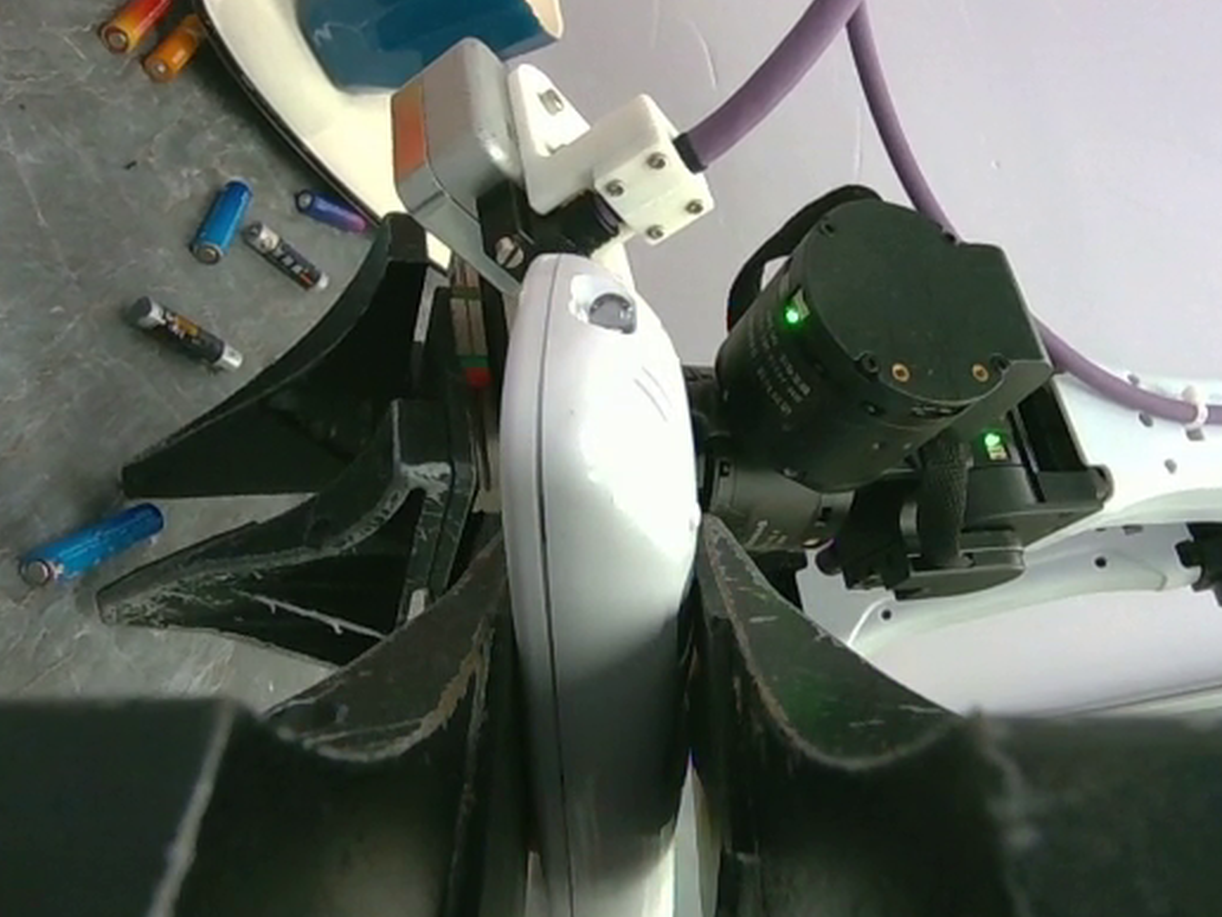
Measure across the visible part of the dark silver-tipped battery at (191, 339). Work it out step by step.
True size ~ 4.2 cm
Edges: (132, 305), (237, 365)
Size in pixels = sqrt((237 - 132)**2 + (365 - 305)**2) = 121 px
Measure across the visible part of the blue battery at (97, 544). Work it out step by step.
True size ~ 4.1 cm
Edges: (22, 577), (161, 517)
Size in pixels = sqrt((161 - 22)**2 + (577 - 517)**2) = 151 px
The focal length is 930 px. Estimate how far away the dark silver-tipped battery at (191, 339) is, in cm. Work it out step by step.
Distance = focal length * true size / size in pixels = 930 * 4.2 / 121 = 32.3 cm
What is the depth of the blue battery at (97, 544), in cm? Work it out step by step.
Distance = focal length * true size / size in pixels = 930 * 4.1 / 151 = 25.3 cm
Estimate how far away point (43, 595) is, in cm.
24.3
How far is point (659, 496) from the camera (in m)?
0.09
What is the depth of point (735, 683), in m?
0.09
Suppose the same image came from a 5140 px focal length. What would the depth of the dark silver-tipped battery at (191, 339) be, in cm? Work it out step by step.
Distance = focal length * true size / size in pixels = 5140 * 4.2 / 121 = 178.4 cm
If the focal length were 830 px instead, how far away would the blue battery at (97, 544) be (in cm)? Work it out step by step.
Distance = focal length * true size / size in pixels = 830 * 4.1 / 151 = 22.5 cm
